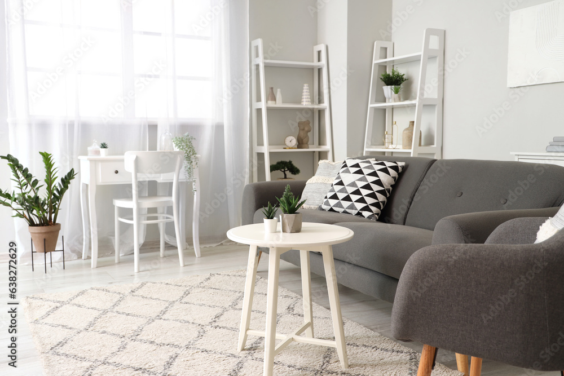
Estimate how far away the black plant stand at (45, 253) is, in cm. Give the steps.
Endpoints: (45, 238), (45, 273)
Actual span ≈ 24.5 cm
Span in the image = 273 - 238 = 35 px
Focal length ≈ 490 px
Depth = focal length × actual span / span in the image = 490 × 24.5 / 35 = 343.0 cm
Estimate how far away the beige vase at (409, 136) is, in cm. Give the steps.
Endpoints: (410, 120), (410, 149)
Actual span ≈ 23.2 cm
Span in the image = 149 - 120 = 29 px
Depth = focal length × actual span / span in the image = 490 × 23.2 / 29 = 392.0 cm
